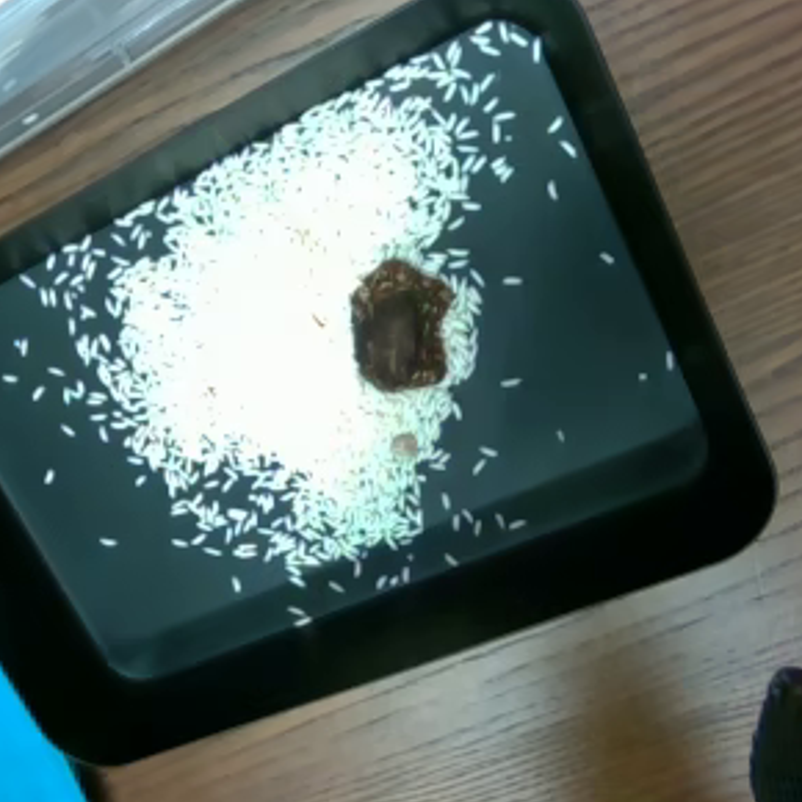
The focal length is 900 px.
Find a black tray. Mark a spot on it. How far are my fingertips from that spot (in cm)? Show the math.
Where the fingertips would meet: at (319, 715), depth ≈ 9.5 cm
Black tray: at (147, 665), depth ≈ 37.0 cm
Forward = object depth - fingertip depth = 37.0 - 9.5 = 27.5 cm
Right of the fingertips ≈ -7.1 cm
Down from the fingertips ≈ 8.0 cm
Total distance = √(forward² + right² + down²) = √(27.5² + (-7.1)² + 8.0²) = 29.5 cm
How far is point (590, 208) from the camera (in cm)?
29.0
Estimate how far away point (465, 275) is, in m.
0.302
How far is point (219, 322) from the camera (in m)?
0.321
